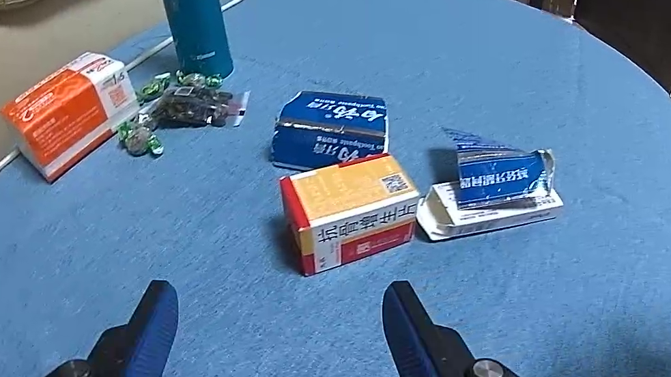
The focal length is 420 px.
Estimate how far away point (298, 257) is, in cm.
27.9
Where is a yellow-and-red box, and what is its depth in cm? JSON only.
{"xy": [349, 207], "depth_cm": 25.6}
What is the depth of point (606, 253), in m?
0.248
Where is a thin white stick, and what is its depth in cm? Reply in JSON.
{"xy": [151, 53], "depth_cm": 57.3}
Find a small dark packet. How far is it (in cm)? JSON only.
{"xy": [196, 109], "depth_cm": 42.2}
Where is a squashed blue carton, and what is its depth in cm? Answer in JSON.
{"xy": [333, 130], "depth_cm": 32.9}
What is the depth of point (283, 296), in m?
0.271
